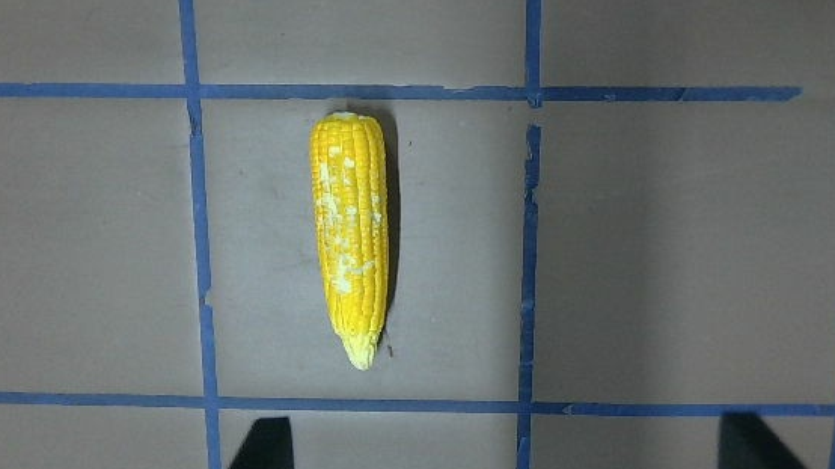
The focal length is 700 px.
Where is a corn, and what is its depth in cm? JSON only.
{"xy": [345, 139], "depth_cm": 45.8}
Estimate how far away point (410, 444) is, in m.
0.545
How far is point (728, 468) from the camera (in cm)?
14.0
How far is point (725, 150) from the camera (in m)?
0.493
